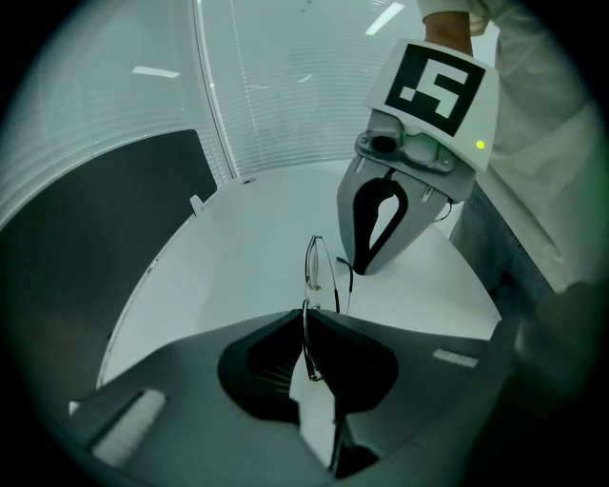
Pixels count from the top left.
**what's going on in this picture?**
a gripper's jaws hold a pair of thin-framed glasses over a round white table, while a person's arm reaches in with a second gripper that has a black and white marker on it.

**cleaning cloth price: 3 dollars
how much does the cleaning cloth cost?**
3 dollars

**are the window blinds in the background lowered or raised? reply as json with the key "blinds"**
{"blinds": "lowered"}

**Any idea how far the point at x=228, y=320 is from the tabletop at x=248, y=248 in cm? Don't use digits.**
thirteen centimetres

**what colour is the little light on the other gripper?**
yellow-green

**Is the separation between the point at x=284, y=284 and the camera under 33 centimetres? Answer yes or no.**
yes

